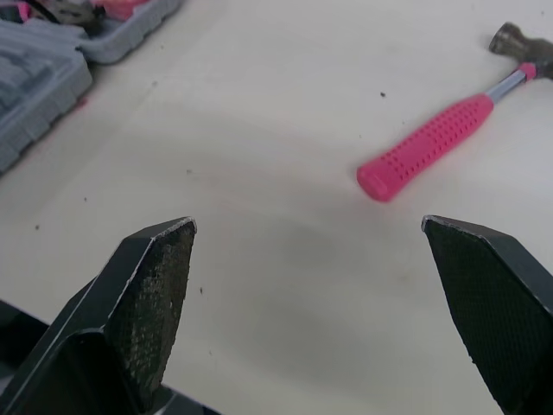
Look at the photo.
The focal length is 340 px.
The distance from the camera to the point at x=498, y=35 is 23.5 cm.
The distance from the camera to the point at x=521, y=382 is 6.2 cm.
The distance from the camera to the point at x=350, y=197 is 18.5 cm.
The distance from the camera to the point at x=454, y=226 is 8.5 cm.
